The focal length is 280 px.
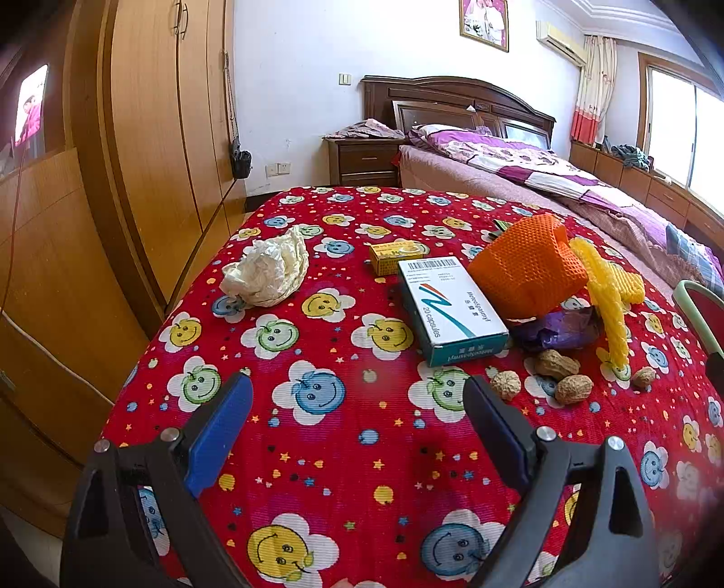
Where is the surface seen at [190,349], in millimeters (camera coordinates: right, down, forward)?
(-115, 35, 163)

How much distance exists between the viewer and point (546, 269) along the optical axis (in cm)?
13.5

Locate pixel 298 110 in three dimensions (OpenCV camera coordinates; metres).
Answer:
(-0.418, -1.305, 1.573)

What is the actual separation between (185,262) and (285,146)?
1.443 m

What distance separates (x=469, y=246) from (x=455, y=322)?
154 mm

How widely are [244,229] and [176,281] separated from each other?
407 millimetres

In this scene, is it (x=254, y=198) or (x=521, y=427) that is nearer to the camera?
(x=521, y=427)

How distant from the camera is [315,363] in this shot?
157 mm

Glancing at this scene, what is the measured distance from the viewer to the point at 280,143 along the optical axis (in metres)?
1.682

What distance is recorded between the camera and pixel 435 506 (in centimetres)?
9.2

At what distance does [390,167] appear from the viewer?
1.672 metres

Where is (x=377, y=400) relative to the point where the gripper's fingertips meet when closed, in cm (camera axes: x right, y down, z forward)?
(1.0, 1.8, 0.8)

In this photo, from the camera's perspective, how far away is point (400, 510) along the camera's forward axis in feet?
0.304

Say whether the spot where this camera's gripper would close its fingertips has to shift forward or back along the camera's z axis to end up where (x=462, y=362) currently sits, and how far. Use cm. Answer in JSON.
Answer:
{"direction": "forward", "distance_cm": 2.3}

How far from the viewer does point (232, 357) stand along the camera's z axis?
6.30 inches

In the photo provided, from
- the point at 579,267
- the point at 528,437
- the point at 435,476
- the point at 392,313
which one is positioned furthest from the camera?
the point at 392,313

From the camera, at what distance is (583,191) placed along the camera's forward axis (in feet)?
2.403

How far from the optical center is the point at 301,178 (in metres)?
1.879

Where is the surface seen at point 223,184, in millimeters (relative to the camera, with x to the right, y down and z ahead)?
(-648, -550, 1138)

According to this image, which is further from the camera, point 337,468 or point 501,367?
point 501,367

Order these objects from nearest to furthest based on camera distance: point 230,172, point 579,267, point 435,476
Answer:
point 435,476 < point 579,267 < point 230,172

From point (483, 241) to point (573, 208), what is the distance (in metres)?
0.874

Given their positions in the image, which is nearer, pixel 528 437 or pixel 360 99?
pixel 528 437

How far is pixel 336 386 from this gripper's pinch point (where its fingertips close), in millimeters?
23

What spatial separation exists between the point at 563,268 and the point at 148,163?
0.701 m

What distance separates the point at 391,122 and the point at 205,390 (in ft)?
6.801

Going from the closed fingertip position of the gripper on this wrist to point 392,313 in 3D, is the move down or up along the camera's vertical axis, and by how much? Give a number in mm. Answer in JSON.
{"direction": "up", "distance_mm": 25}
